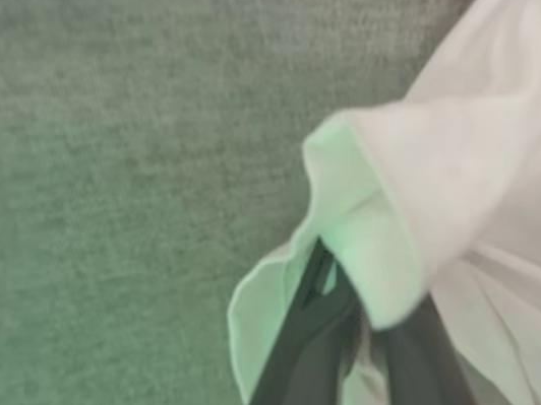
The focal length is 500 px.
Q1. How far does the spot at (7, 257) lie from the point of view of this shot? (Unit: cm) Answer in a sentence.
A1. The camera sees the spot at (7, 257) at a depth of 10 cm.

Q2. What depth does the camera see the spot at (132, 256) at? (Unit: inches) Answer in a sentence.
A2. The spot at (132, 256) appears at a camera distance of 4 in.

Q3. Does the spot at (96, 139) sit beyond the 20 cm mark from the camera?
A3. no

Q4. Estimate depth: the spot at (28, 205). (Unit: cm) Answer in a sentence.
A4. From where the picture was taken, the spot at (28, 205) is about 10 cm away.

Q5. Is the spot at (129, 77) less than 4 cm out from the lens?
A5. no

